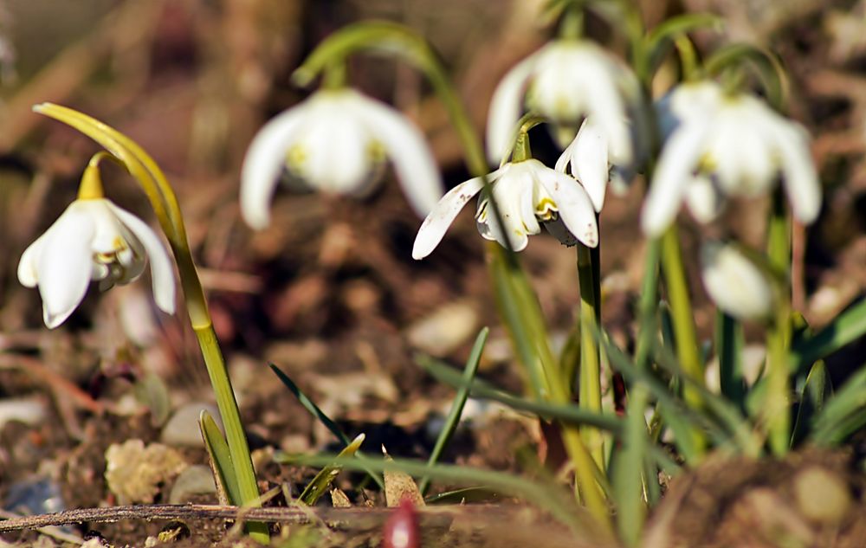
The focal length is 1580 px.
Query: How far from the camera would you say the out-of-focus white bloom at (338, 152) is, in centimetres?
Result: Approximately 28.1 centimetres
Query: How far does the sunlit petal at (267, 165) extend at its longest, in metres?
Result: Approximately 0.022 metres
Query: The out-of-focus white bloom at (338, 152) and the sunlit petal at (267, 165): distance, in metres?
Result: Approximately 0.013 metres
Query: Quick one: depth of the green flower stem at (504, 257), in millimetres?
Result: Approximately 312 millimetres
